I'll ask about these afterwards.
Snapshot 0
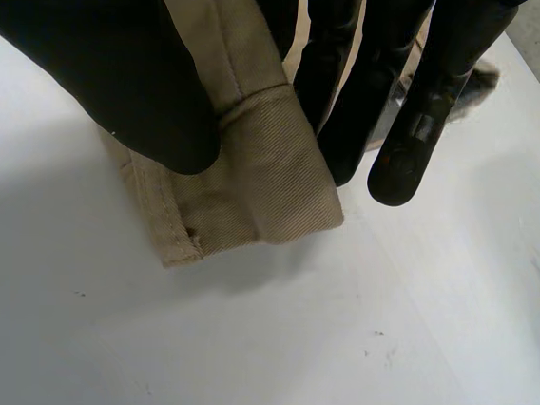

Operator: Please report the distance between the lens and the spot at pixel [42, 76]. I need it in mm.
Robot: 141 mm
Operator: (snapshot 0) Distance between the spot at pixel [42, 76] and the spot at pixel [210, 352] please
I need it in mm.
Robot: 119 mm
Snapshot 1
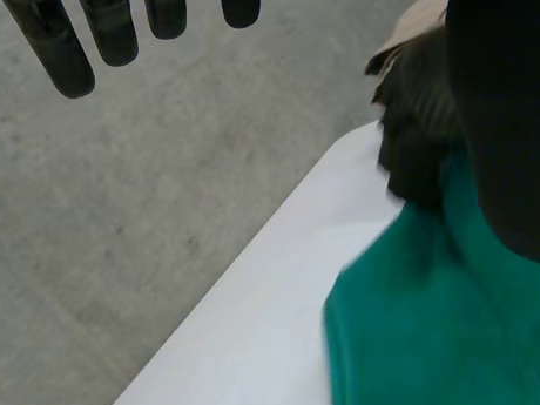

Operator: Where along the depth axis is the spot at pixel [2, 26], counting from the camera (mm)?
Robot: 615 mm
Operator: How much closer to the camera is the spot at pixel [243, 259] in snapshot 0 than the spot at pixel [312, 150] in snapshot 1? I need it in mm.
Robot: 803 mm
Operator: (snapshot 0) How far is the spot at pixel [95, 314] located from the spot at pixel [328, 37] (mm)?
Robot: 120 mm
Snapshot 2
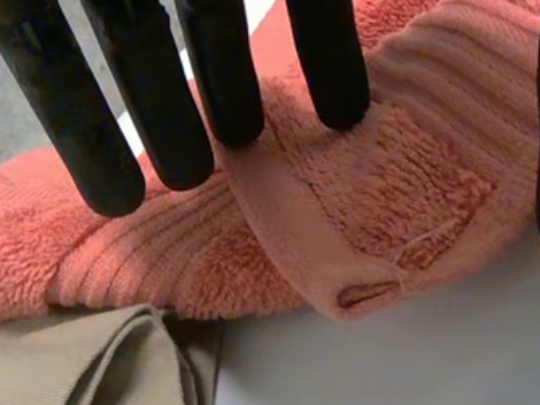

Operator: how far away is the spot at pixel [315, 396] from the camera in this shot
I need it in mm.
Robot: 129 mm
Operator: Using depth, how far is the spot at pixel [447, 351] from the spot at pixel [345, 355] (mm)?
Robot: 24 mm
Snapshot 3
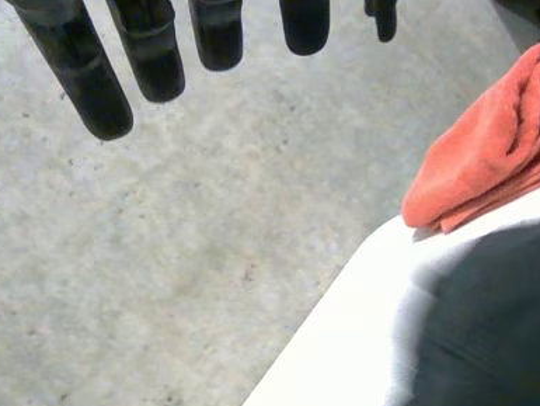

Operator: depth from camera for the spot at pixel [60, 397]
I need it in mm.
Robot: 599 mm
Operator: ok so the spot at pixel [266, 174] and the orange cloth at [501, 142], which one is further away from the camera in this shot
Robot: the spot at pixel [266, 174]
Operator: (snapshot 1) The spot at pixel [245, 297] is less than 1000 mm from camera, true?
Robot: yep
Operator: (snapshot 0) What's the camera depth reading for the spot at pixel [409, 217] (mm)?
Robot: 226 mm
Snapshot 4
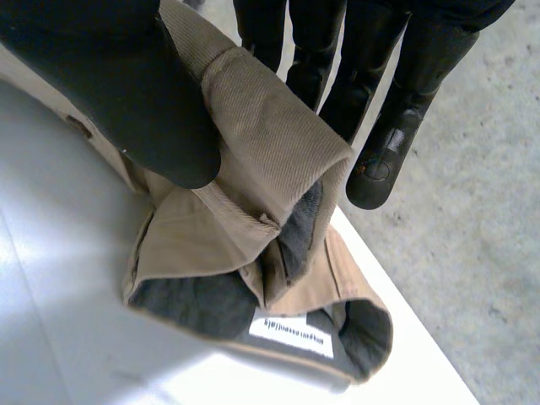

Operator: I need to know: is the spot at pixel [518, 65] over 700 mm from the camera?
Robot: nope
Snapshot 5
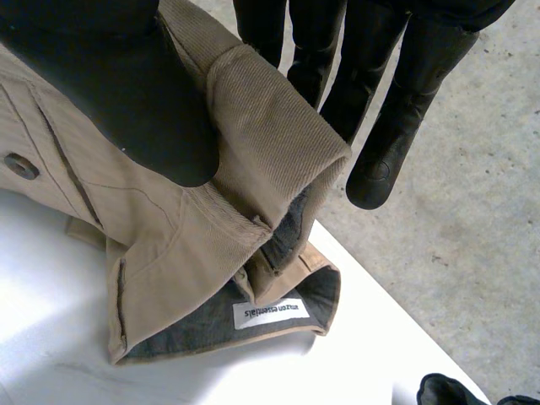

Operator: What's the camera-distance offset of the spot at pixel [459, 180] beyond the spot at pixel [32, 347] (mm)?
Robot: 378 mm
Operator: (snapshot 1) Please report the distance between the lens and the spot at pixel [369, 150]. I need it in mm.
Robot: 803 mm
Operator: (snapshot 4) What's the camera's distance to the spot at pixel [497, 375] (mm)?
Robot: 520 mm
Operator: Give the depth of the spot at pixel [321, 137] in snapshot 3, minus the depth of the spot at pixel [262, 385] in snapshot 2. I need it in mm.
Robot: 828 mm
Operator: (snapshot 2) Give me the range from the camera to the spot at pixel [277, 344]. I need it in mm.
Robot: 145 mm
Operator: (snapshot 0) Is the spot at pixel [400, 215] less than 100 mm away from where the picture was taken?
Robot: nope
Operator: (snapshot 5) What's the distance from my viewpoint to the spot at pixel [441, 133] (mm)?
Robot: 550 mm
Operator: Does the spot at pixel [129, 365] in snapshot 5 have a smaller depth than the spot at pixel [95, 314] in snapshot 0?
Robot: nope
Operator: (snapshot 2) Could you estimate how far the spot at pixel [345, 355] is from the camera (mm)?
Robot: 131 mm
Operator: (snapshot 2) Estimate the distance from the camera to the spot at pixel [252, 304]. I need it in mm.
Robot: 150 mm
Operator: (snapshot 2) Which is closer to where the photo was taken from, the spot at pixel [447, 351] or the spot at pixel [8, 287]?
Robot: the spot at pixel [447, 351]
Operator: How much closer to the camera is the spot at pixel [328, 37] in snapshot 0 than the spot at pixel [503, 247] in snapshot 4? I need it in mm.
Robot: 385 mm
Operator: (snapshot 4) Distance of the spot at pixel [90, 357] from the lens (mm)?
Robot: 159 mm
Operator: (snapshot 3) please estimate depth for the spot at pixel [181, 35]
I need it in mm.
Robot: 894 mm
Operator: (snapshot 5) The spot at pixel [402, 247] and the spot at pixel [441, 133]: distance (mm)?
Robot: 206 mm
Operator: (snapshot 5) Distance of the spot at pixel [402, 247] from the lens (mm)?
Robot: 593 mm
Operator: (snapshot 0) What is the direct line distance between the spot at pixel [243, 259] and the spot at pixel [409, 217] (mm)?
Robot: 120 mm
